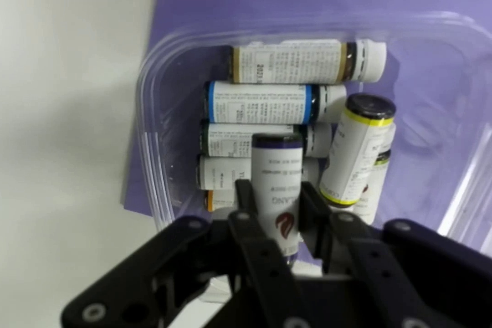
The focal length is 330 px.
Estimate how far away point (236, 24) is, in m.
0.185
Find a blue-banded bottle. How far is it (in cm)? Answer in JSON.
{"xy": [263, 102], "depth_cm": 18.3}
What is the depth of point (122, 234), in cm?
30.2
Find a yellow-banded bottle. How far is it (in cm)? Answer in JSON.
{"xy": [357, 155], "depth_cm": 17.3}
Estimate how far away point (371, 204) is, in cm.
21.6
